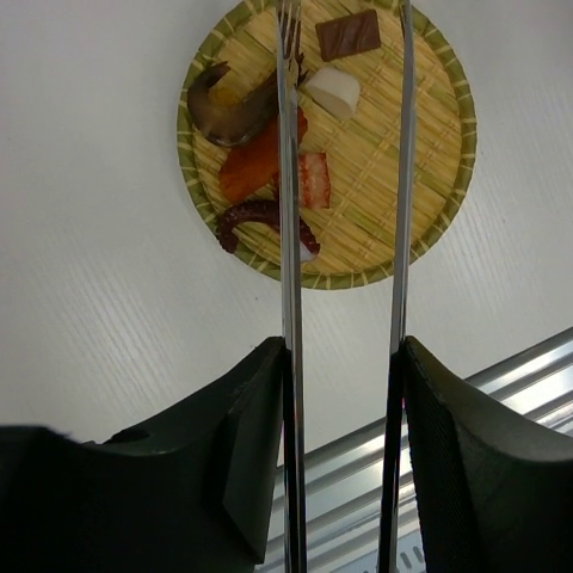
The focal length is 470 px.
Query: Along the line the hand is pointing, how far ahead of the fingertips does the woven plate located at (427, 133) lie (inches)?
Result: It's 7.1 inches.
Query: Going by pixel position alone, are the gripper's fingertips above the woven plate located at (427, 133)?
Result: No.
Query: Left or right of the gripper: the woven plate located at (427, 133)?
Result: Right for the woven plate located at (427, 133).
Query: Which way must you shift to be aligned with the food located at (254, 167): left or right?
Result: The answer is left.
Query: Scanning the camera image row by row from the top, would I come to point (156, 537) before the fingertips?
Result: No.
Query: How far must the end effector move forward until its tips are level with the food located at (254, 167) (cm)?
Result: 13.9 centimetres in the pointing direction.
